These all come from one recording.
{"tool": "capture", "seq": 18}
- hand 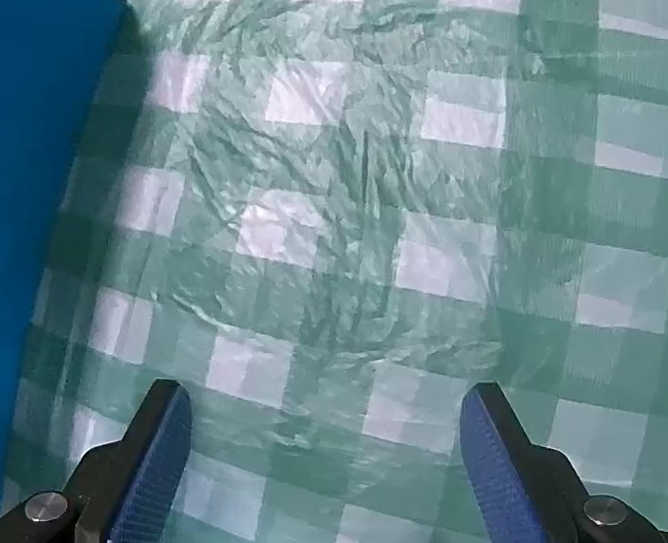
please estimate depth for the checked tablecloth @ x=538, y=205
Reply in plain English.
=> Around 211 millimeters.
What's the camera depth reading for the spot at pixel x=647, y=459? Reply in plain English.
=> About 187 millimeters.
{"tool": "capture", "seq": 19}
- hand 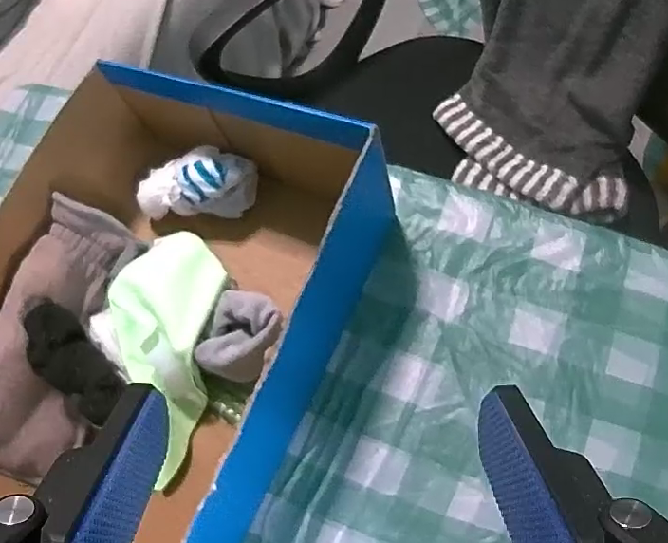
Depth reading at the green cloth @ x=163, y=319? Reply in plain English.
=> It's 360 millimeters away.
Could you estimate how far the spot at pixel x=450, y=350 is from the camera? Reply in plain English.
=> Maybe 375 millimeters.
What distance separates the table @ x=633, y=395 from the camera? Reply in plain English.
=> The camera is 340 millimeters from the table @ x=633, y=395.
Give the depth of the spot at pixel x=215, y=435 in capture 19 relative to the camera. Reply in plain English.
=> Depth: 381 millimeters.
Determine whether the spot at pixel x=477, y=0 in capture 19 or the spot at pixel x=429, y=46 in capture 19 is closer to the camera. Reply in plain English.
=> Closer: the spot at pixel x=429, y=46 in capture 19
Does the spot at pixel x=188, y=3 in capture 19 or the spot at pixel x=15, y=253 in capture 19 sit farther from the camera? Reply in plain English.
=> The spot at pixel x=188, y=3 in capture 19 is further away.
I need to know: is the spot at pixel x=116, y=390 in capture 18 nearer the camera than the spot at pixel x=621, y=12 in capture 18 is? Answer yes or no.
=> no
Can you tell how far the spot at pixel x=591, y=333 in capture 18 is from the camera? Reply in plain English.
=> About 200 millimeters from the camera.
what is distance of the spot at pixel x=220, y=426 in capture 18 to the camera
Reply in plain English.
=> It's roughly 238 millimeters from the lens.
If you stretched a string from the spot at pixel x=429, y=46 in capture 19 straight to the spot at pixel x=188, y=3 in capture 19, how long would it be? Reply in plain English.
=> 517 millimeters
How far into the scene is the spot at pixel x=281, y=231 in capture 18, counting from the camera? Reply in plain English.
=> Depth: 241 millimeters.
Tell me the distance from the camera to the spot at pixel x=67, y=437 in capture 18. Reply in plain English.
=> It's roughly 261 millimeters from the lens.
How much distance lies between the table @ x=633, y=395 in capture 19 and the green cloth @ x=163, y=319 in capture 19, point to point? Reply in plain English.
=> It's about 307 millimeters.
